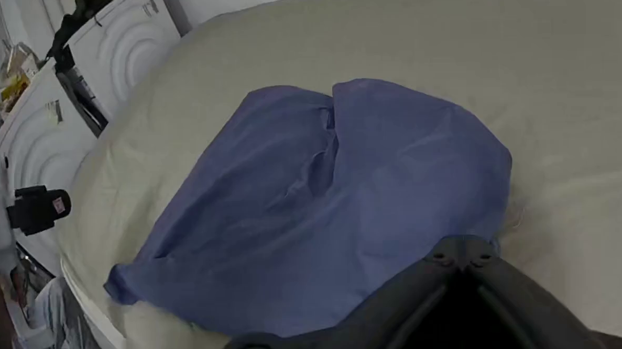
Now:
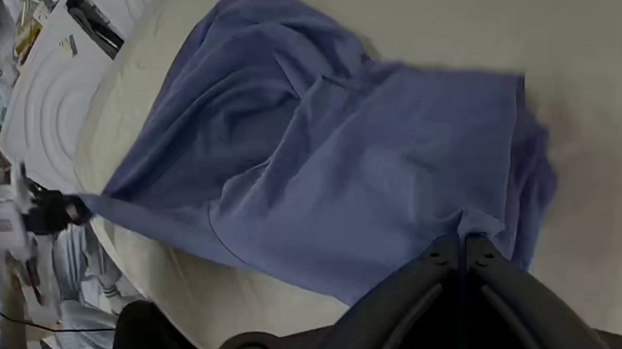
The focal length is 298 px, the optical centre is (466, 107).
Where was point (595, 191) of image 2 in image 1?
[569, 223]
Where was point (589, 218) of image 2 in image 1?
[569, 243]
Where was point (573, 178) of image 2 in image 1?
[550, 216]
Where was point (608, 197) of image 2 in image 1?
[580, 225]
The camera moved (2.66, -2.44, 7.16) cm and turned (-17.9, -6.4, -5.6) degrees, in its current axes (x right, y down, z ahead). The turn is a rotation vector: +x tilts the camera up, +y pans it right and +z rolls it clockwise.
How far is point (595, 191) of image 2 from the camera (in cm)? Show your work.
Match in image 1: (569, 223)
Lens distortion: too large to triangulate
Estimated depth ≈ 20.3 cm
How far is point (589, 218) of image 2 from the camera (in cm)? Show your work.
Match in image 1: (569, 243)
Lens distortion: too large to triangulate
Estimated depth ≈ 19.4 cm
